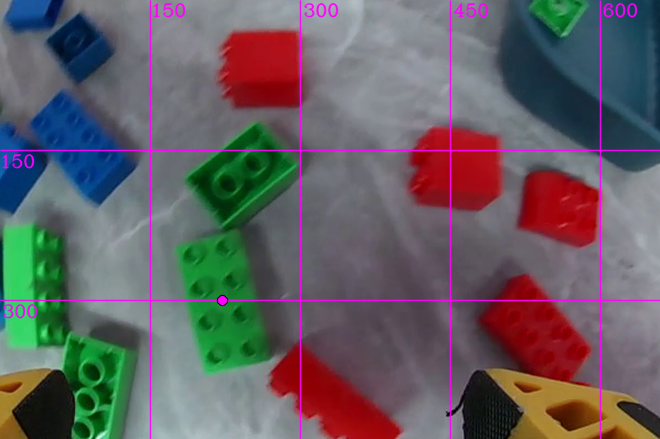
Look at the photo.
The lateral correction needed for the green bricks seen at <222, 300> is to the left.
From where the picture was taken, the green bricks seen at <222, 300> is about twenty-one centimetres away.
